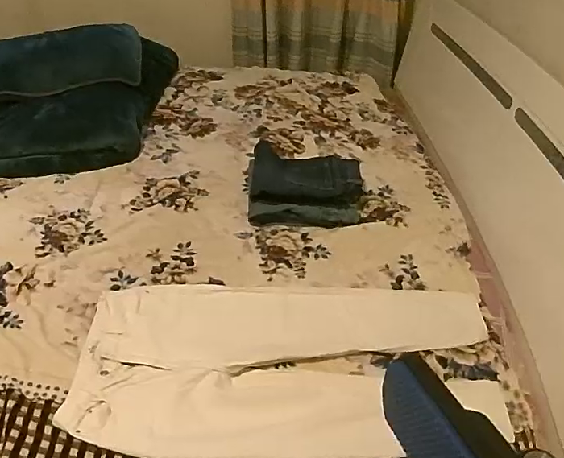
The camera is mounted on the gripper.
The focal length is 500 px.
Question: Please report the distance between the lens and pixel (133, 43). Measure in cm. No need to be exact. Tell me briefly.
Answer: Its depth is about 166 cm.

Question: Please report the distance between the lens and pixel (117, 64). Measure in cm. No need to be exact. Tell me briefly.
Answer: Its depth is about 156 cm.

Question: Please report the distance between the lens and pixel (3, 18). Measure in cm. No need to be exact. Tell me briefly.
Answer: Its depth is about 203 cm.

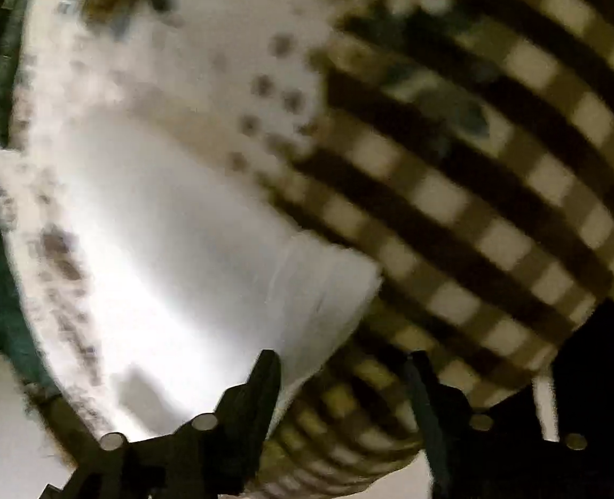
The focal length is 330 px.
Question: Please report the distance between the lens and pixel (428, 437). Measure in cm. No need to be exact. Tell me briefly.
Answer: Its depth is about 7 cm.

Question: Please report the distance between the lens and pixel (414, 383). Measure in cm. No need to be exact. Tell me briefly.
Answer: Its depth is about 9 cm.

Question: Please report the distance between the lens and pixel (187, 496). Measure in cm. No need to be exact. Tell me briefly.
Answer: Its depth is about 5 cm.

